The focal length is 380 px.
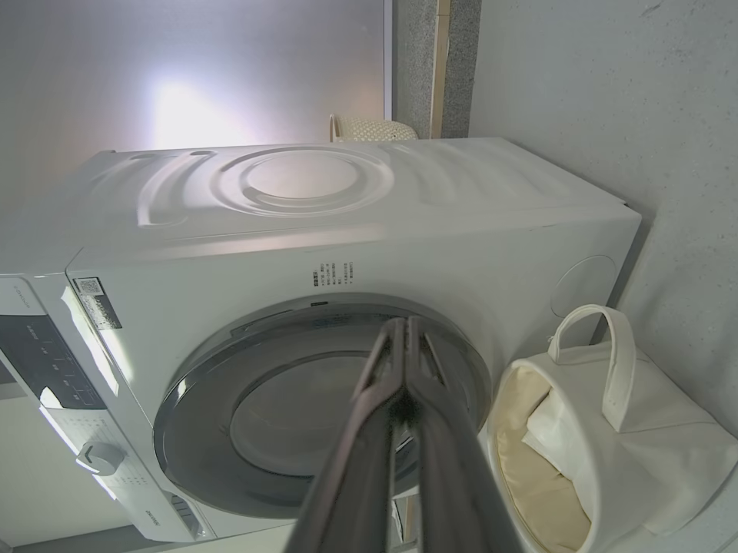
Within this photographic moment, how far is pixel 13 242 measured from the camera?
40.0 cm

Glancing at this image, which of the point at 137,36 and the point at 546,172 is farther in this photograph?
the point at 137,36

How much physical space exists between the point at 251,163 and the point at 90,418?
386mm

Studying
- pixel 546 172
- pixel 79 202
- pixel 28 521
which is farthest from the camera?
pixel 28 521

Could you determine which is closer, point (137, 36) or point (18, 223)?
point (18, 223)

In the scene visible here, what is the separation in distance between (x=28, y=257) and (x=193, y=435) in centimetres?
26.8

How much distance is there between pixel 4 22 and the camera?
87.5 cm

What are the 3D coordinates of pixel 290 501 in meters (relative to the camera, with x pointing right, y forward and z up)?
(-0.125, 0.616, -0.361)

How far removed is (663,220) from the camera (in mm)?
442

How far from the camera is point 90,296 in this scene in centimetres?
37.1

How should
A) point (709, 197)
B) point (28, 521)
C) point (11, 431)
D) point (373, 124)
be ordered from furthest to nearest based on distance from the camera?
1. point (28, 521)
2. point (11, 431)
3. point (373, 124)
4. point (709, 197)

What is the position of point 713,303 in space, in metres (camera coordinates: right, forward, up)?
(0.397, 0.391, -0.032)

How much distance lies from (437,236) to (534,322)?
0.21 metres

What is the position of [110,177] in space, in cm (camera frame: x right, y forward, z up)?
(-35.3, 54.2, 13.6)

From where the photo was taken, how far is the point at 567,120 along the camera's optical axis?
0.58 meters

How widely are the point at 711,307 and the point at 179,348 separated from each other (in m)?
0.60

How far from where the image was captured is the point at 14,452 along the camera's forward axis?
52.31 inches

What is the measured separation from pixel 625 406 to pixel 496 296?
0.18m

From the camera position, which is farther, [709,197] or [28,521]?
[28,521]

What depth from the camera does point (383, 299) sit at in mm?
431

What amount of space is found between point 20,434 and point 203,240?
56.24 inches

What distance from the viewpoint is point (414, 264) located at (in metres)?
0.42

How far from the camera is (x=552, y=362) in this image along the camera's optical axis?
17.24 inches
